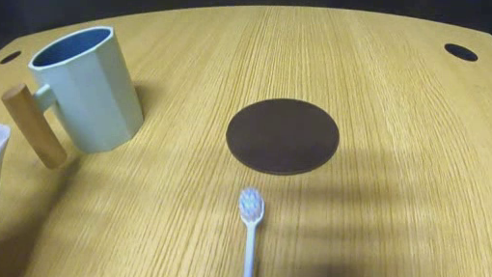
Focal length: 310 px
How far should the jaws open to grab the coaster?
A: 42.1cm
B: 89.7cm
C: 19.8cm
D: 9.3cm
D

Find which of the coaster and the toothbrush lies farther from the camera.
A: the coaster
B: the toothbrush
A

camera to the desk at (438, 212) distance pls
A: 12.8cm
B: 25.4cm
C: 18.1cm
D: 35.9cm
C

